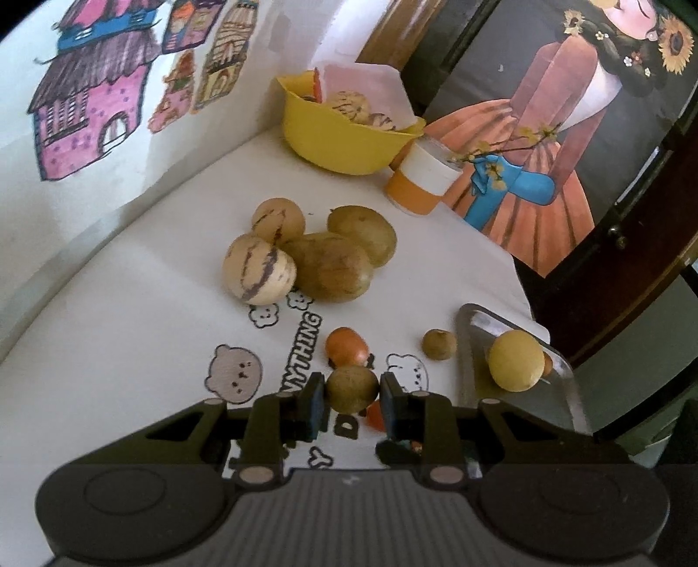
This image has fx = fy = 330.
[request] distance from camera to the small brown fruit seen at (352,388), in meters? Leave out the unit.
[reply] 0.144
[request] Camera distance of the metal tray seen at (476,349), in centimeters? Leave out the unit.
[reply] 30.8
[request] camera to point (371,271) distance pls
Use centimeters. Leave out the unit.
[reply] 23.4
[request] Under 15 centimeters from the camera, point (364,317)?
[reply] no
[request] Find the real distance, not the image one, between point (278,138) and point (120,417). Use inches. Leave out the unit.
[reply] 16.8
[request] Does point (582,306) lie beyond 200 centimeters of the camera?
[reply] no
